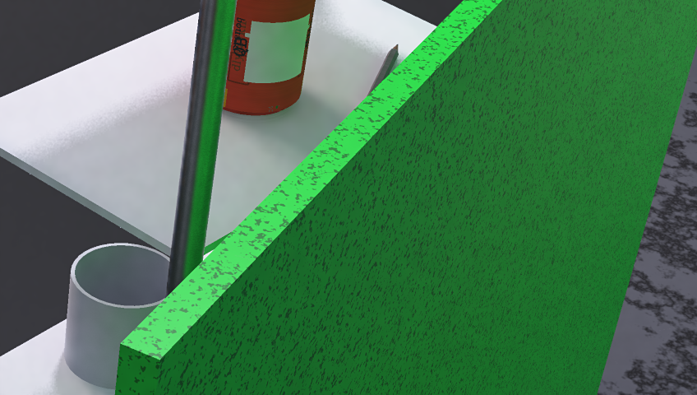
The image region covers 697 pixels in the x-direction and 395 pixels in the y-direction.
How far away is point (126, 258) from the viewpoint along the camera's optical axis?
1444mm

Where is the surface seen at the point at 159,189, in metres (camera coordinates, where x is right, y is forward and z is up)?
(-0.126, 1.216, 0.005)

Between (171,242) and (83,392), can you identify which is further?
(83,392)

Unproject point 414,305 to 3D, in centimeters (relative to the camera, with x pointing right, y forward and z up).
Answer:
(4.4, 122.1, -7.2)

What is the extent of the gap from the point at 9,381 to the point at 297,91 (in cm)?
32.1

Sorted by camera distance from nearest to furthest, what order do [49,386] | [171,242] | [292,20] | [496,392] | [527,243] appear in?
[171,242]
[292,20]
[49,386]
[527,243]
[496,392]

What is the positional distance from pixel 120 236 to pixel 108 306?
0.233 meters

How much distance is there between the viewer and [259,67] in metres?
1.288

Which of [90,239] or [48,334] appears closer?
[48,334]

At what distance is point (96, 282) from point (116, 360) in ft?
0.261

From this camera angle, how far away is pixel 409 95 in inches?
40.57

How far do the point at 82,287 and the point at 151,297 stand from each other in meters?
0.057

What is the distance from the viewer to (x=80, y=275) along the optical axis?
1425mm

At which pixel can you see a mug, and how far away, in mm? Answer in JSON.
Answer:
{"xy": [103, 320], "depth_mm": 1377}

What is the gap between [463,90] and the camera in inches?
44.96

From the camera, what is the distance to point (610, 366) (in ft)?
9.916

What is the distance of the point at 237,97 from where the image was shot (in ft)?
4.269

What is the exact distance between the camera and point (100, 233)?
159.6cm
